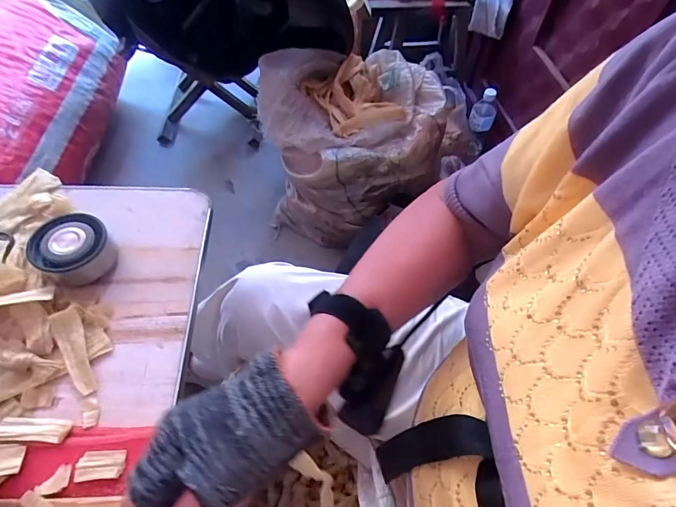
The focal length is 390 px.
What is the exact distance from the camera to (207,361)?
685 millimetres

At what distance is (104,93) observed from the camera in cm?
106.1

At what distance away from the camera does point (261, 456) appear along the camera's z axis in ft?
0.700

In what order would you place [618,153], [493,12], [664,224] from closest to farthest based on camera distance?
[664,224] → [618,153] → [493,12]

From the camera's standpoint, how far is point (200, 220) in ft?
1.465

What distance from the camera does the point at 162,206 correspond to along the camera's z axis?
45.1 cm

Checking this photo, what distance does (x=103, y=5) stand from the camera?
879 millimetres

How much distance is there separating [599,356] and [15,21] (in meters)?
1.290

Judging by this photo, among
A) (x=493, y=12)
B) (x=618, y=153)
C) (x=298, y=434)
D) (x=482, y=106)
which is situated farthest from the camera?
(x=482, y=106)

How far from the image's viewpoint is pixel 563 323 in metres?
0.190

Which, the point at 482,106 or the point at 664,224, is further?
the point at 482,106

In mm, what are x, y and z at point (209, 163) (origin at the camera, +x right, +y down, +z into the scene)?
(-376, -266, 1196)

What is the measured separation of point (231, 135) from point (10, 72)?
1.566 ft

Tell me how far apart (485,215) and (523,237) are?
3.7cm

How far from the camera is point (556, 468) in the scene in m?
0.169

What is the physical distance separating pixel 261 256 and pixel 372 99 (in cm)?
45.0

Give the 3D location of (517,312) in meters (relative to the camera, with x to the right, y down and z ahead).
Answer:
(0.103, 0.034, 0.219)

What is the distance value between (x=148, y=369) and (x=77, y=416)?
59mm

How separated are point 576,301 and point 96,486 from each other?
354 mm

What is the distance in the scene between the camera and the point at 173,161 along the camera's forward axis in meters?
1.167

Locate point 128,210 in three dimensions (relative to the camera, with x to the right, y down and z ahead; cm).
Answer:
(-22.5, -4.6, 44.5)

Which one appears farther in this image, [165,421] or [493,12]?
[493,12]

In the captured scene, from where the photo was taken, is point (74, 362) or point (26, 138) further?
point (26, 138)
